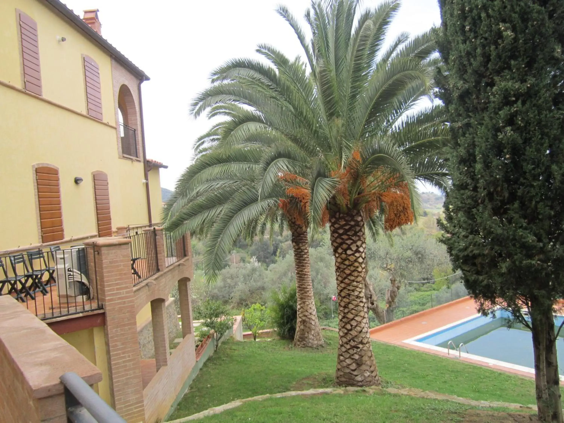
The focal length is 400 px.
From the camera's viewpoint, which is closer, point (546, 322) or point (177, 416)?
point (546, 322)

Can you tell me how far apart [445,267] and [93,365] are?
33.6m

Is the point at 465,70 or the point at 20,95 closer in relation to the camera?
the point at 465,70

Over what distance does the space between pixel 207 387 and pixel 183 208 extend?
16.3 ft

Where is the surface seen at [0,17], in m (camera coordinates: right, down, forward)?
(-5.49, -3.78, 7.77)

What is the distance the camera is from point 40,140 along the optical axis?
8945 mm

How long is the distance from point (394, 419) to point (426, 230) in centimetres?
6454

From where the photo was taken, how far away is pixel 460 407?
7.68 meters

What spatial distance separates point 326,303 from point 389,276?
5.36 meters

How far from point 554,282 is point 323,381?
6232 millimetres

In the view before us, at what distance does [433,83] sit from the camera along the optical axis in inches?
281

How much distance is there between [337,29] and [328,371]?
8937 millimetres

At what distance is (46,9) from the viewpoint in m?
9.38

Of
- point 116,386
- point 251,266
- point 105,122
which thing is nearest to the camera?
point 116,386

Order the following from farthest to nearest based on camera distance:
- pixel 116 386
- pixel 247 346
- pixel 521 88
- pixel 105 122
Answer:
1. pixel 247 346
2. pixel 105 122
3. pixel 116 386
4. pixel 521 88

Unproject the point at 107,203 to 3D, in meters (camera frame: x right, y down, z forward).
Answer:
(-5.35, -0.25, 12.23)

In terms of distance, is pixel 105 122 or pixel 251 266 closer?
pixel 105 122

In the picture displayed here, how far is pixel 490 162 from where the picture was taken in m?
5.84

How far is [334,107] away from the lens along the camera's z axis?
8.63 metres

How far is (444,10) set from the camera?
665 cm

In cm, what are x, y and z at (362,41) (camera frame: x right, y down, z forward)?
(164, -346, 813)

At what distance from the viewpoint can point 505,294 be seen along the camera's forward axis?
5934mm

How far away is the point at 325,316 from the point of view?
28250 millimetres
